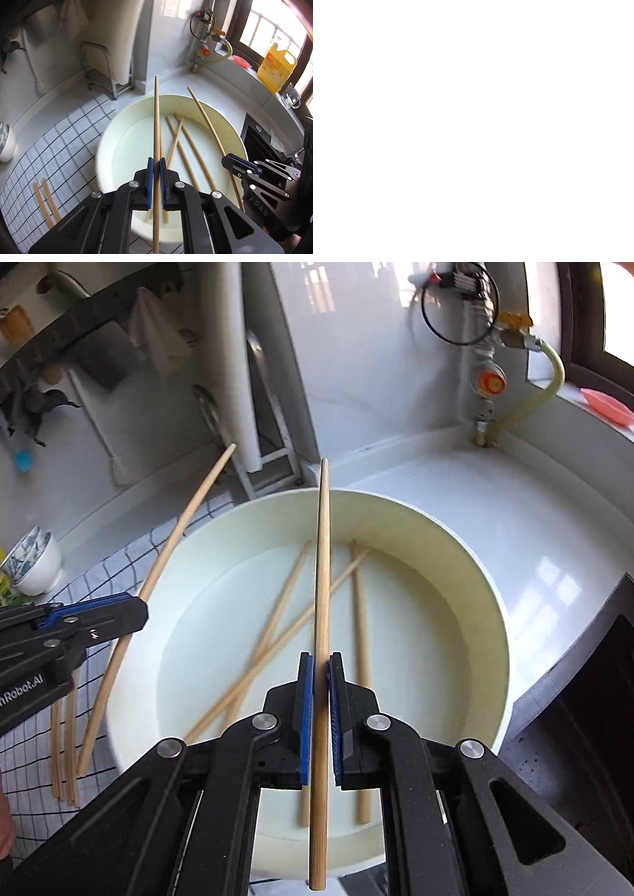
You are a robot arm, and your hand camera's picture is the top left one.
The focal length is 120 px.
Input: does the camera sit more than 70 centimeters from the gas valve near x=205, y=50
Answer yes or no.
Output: no
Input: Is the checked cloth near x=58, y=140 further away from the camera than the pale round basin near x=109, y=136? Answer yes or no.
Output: yes
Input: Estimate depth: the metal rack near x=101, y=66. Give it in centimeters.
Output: 27.8 centimeters
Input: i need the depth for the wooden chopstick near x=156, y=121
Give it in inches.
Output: 5.9 inches
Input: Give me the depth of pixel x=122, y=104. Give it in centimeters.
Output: 33.6 centimeters
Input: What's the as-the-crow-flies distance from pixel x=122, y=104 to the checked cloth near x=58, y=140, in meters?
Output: 0.215 meters
